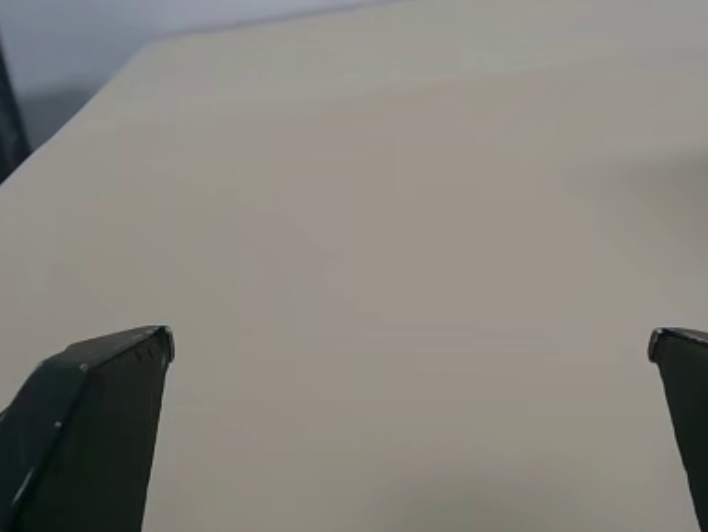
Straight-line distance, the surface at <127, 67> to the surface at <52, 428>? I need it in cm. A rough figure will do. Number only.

58

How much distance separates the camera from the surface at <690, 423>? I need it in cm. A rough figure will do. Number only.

9

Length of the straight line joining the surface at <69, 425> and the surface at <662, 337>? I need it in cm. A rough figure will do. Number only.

8

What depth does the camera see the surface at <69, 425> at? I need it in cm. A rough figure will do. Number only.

7

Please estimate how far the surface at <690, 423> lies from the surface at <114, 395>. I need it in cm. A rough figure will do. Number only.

7

